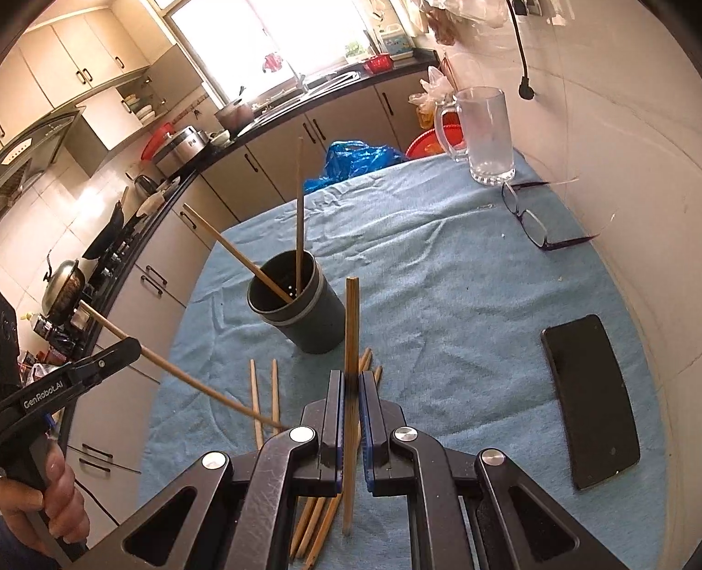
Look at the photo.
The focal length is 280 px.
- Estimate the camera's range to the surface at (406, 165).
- 52.0 centimeters
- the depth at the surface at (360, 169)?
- 71.0 centimeters
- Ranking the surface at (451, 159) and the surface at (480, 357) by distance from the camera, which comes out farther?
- The surface at (451, 159)
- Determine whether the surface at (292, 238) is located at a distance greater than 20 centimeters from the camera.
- Yes
